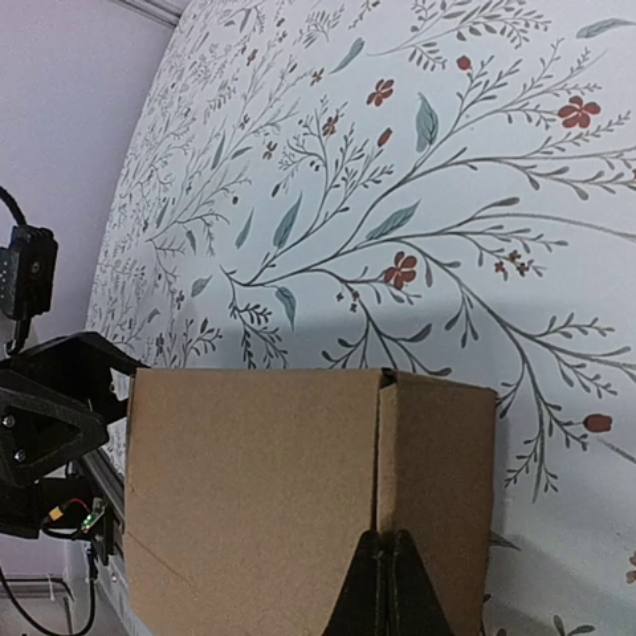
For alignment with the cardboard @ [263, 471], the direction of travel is left.
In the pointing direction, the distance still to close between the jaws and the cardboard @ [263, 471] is 32 mm.
